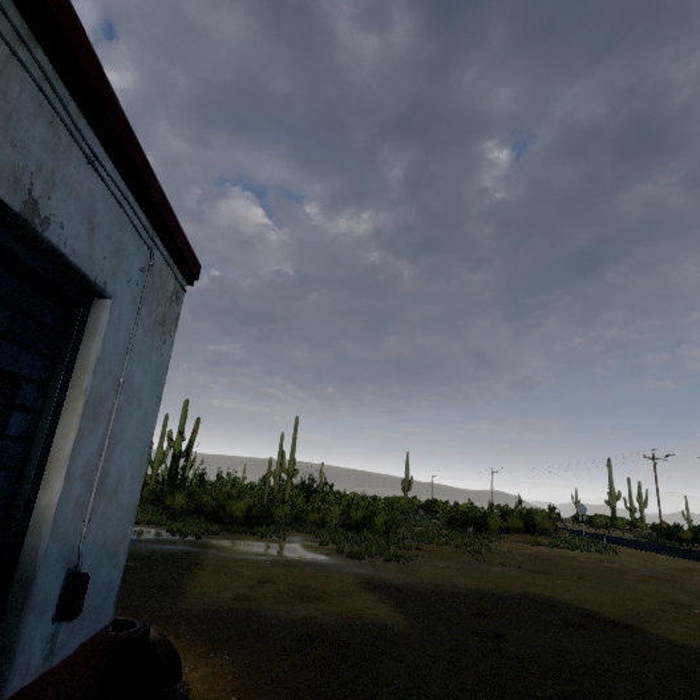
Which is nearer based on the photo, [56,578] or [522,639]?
[56,578]

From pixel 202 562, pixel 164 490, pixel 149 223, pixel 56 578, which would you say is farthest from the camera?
pixel 164 490

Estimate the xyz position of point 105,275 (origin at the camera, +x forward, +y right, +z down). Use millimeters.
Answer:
(2816, -1656, -503)

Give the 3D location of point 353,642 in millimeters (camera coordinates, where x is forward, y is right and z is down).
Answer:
(6778, 45, 4656)

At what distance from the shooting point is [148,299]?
11.6 feet

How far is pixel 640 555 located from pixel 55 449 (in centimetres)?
3071

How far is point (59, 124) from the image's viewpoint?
2185mm

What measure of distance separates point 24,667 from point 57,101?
124 inches

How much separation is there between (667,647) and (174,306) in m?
10.7

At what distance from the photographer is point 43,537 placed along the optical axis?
2464mm

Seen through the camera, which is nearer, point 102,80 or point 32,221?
point 32,221

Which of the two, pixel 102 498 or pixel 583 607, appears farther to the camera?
pixel 583 607

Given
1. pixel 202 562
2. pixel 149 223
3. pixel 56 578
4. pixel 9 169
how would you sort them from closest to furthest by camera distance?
pixel 9 169 < pixel 56 578 < pixel 149 223 < pixel 202 562

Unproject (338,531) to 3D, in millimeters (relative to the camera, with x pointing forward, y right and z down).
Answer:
(24868, -768, 10642)

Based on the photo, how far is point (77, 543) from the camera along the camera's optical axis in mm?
2840

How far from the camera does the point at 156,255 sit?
11.8ft

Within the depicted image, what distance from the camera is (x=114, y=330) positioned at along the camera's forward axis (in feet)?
9.93

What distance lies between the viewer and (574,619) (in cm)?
984

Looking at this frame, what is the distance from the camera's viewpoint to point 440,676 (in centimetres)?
585

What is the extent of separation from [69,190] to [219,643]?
6.52 meters

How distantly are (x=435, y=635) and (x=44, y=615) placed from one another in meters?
6.94

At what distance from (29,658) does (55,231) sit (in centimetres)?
248

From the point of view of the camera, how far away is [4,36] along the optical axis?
5.75 feet
